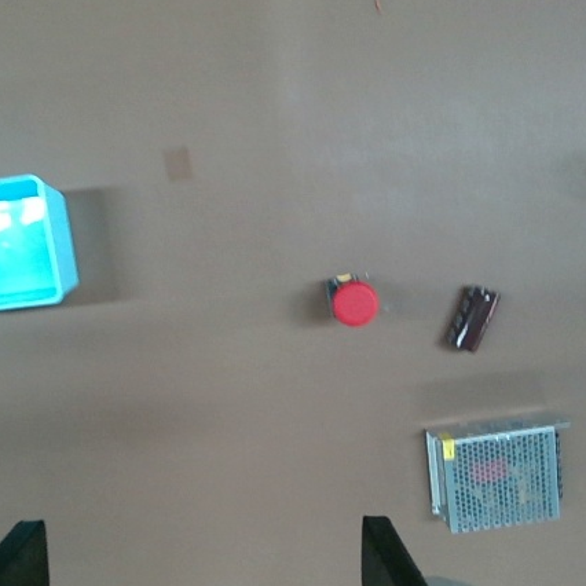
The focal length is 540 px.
left-right and up-down from the gripper's centerline to the cyan box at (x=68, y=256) - Left: 0.151 m; up: 0.100 m
left-right and up-down from the gripper's centerline to the red button - Right: 0.105 m; up: 0.059 m
